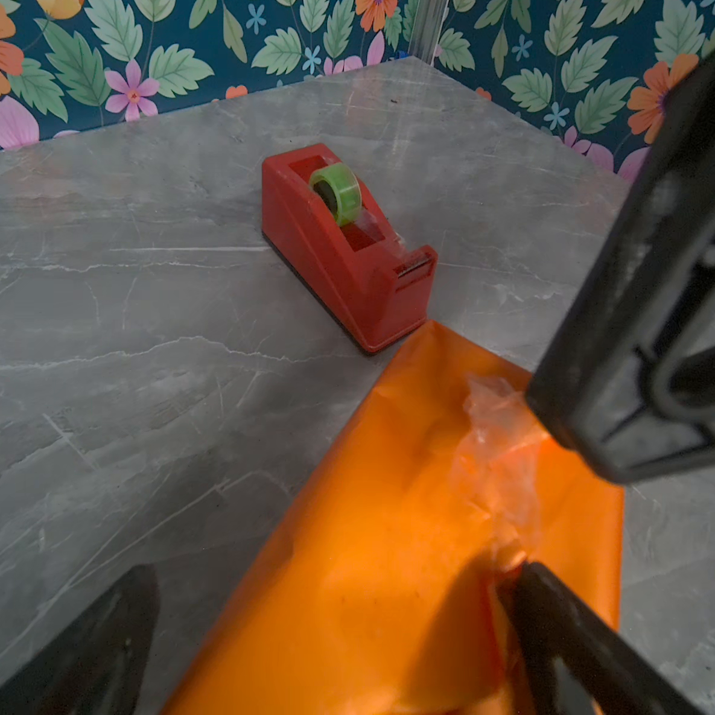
For the fingertips to be even with the red tape dispenser at (328, 230), the arm must advance 222 millimeters.
Aiming the tool tip at the red tape dispenser at (328, 230) without moving forward requires 11 millimeters left and 33 millimeters up.
